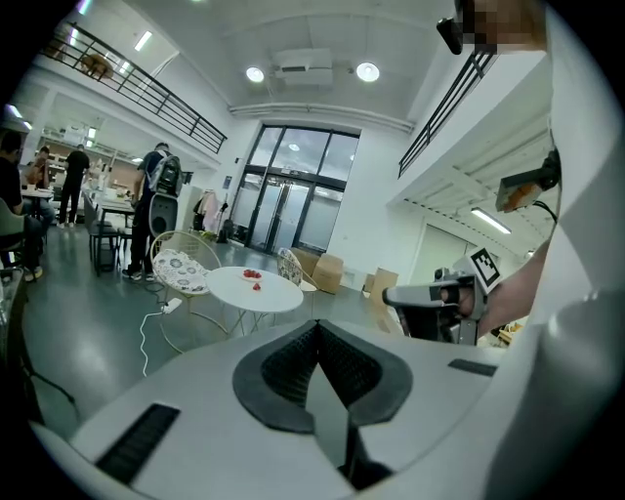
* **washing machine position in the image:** Not in the image
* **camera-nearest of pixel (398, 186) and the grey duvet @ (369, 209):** No grey duvet visible
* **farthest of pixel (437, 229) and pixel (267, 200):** Pixel (267, 200)
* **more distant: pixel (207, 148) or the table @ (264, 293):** Pixel (207, 148)
